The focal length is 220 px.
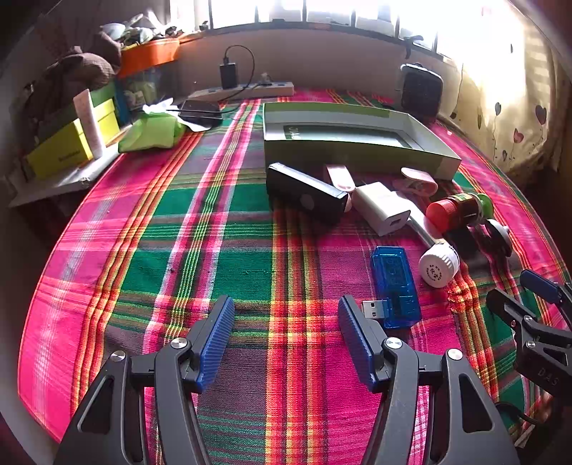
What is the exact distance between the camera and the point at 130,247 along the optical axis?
15.1cm

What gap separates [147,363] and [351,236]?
14.8cm

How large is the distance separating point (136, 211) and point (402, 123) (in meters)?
0.40

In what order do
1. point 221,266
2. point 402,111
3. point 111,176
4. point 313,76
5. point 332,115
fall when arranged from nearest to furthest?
point 221,266 → point 111,176 → point 332,115 → point 402,111 → point 313,76

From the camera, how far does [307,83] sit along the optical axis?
1.713ft

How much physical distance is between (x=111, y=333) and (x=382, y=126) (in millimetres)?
421

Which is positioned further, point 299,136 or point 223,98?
point 223,98

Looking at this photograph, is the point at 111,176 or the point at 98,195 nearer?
the point at 98,195

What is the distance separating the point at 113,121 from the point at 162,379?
1.924 ft

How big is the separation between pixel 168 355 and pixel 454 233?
0.746 feet

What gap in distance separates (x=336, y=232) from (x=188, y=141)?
25.1 centimetres

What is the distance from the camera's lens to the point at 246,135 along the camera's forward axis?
0.27 metres

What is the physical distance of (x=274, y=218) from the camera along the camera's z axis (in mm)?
169

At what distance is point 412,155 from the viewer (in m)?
0.19

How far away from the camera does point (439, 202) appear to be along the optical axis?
146 mm

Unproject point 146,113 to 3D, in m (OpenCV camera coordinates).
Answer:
(-0.189, -0.176, 0.217)

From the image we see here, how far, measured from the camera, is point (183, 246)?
0.499 feet

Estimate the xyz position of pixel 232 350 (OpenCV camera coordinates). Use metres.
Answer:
(-0.028, 0.058, 0.107)

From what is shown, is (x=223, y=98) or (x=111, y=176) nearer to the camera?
(x=111, y=176)

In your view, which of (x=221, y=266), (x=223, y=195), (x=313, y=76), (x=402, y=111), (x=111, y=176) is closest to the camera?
(x=221, y=266)

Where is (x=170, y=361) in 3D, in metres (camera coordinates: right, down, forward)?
(-0.040, 0.042, 0.062)

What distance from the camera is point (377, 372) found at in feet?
0.20

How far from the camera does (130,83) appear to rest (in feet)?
1.19
